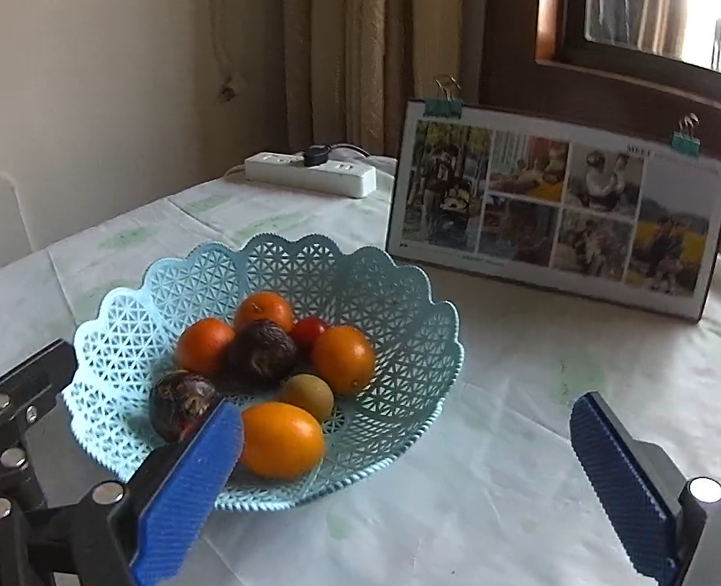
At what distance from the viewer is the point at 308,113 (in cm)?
87.7

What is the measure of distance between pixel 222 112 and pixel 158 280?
0.675 meters

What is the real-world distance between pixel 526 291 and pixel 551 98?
52.2 centimetres

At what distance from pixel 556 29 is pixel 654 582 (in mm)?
870

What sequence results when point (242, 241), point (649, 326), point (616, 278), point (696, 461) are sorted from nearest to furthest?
point (696, 461)
point (649, 326)
point (616, 278)
point (242, 241)

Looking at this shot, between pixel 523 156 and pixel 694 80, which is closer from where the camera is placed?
pixel 523 156

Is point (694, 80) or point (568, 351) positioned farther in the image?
point (694, 80)

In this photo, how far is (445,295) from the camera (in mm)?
350

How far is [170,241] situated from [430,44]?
56.6 centimetres

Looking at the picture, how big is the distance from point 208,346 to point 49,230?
664mm

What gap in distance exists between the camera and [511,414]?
24.0 centimetres

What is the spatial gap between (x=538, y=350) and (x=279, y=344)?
0.174m

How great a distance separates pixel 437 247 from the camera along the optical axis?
379mm

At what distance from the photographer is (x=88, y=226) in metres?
0.724

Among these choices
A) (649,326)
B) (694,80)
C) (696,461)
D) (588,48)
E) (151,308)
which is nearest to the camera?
(696,461)

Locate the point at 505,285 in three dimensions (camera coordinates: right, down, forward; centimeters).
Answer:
(12.2, -0.6, 36.0)

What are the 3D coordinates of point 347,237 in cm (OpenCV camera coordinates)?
(-1.3, -5.4, 43.1)

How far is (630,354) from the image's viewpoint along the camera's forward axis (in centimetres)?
27.6

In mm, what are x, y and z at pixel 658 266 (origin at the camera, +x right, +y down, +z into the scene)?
(245, -20, 304)

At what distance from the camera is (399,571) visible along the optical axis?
16.6cm

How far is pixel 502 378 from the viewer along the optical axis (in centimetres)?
26.6

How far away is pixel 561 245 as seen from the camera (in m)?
0.335

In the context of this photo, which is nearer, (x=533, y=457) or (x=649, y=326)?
(x=533, y=457)
